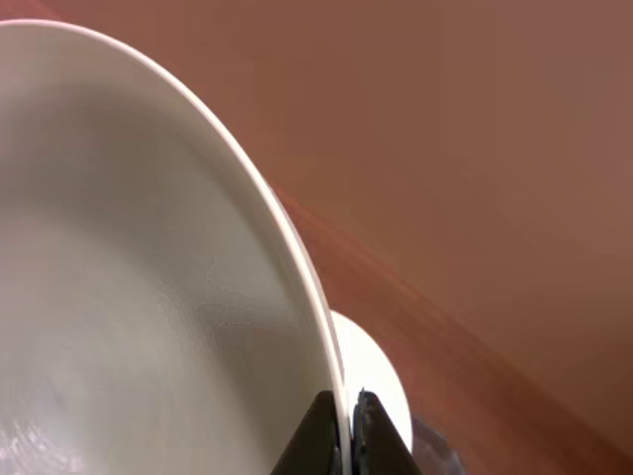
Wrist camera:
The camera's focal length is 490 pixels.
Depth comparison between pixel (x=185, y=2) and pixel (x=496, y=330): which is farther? pixel (x=496, y=330)
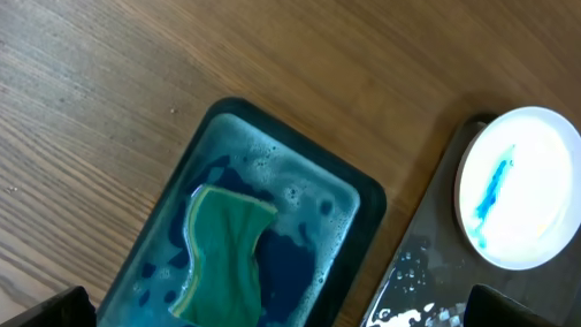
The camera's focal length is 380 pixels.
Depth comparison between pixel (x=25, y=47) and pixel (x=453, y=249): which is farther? pixel (x=453, y=249)
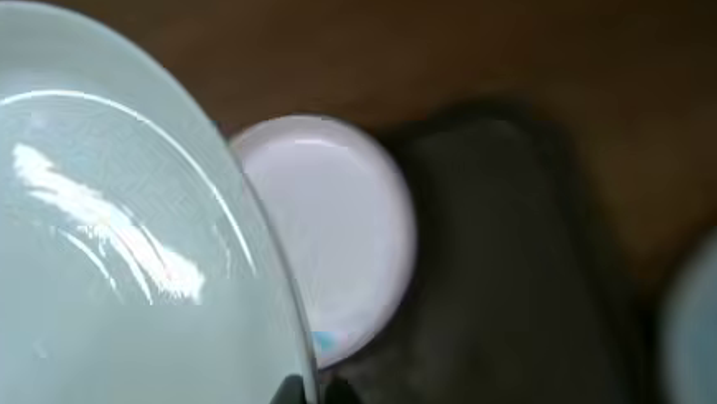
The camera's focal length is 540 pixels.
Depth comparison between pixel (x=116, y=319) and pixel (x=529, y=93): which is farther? pixel (x=529, y=93)
